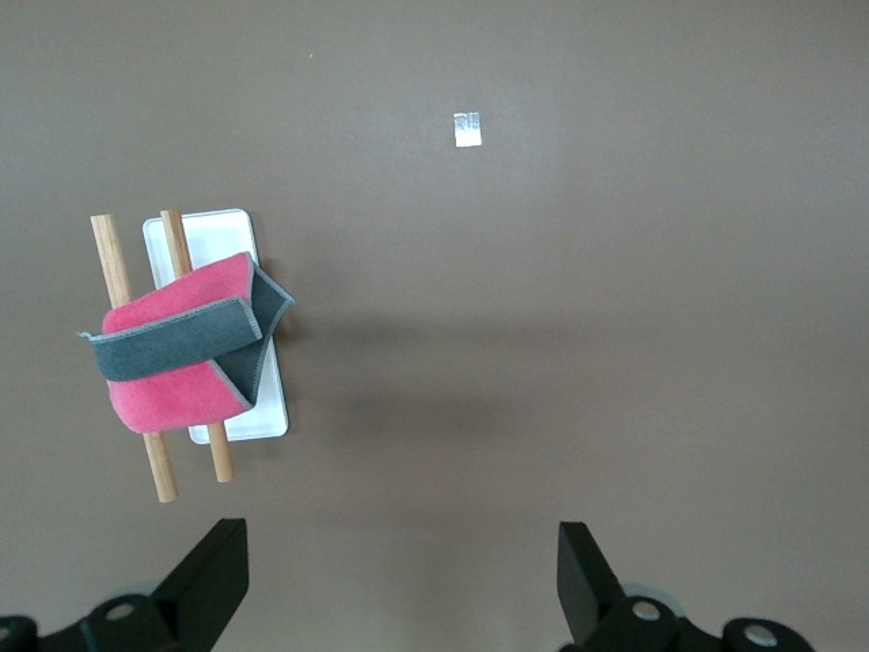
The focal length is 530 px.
From the hand camera's perspective, the cloth at [177, 353] is offset from the gripper centerline by 0.02 metres up.
The left-right offset of the cloth at [177, 353] with respect to the end effector is 0.20 metres to the left.
The sticks at [159, 467] lies to the gripper's left.
